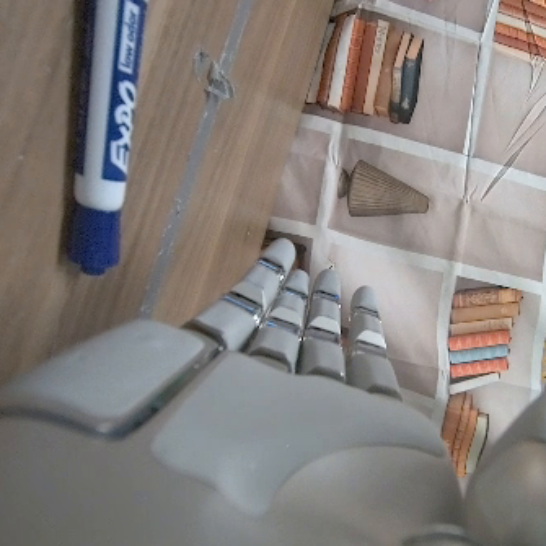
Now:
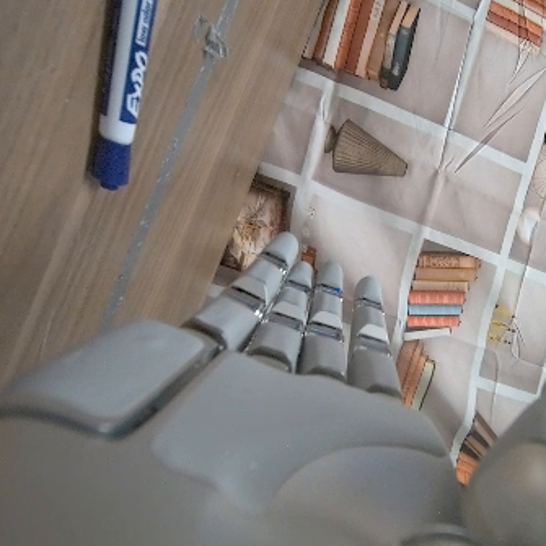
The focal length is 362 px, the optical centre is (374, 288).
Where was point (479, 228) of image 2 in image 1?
[516, 257]
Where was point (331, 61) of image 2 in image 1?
[336, 103]
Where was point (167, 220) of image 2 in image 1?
[173, 299]
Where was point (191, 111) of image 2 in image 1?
[195, 165]
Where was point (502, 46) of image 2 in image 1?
[514, 65]
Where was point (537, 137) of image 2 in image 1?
out of view
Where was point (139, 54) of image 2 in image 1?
[124, 85]
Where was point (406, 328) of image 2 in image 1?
[451, 379]
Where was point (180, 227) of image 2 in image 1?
[189, 303]
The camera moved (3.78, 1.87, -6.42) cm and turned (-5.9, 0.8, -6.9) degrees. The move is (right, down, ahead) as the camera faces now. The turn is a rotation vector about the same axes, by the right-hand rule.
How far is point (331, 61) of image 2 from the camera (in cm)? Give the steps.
Match in image 1: (336, 103)
Lens distortion: small, but non-square pixels can throw off triangulation
Depth ≈ 55.8 cm
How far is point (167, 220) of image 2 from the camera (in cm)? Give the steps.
Match in image 1: (173, 299)
Lens distortion: small, but non-square pixels can throw off triangulation
Depth ≈ 33.2 cm
